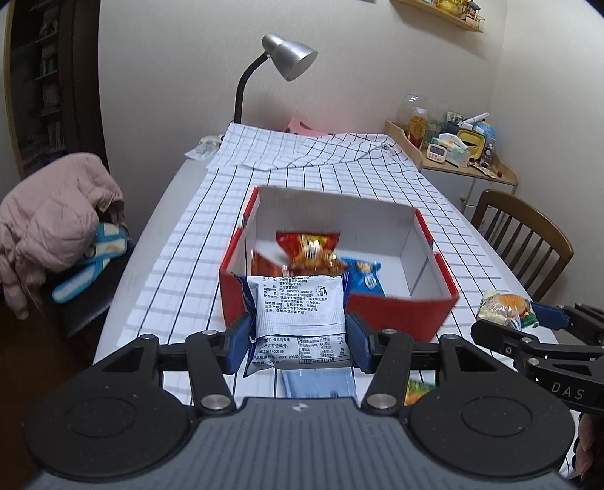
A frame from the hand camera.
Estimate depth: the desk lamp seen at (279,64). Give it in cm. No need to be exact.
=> 72 cm
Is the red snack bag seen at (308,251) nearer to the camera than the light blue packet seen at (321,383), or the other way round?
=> the light blue packet
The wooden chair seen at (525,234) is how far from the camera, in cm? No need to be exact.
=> 87 cm
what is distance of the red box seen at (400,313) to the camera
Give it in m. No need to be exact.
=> 0.30 m
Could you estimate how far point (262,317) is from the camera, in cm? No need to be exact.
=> 15 cm
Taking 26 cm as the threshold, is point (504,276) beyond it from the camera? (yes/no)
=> yes
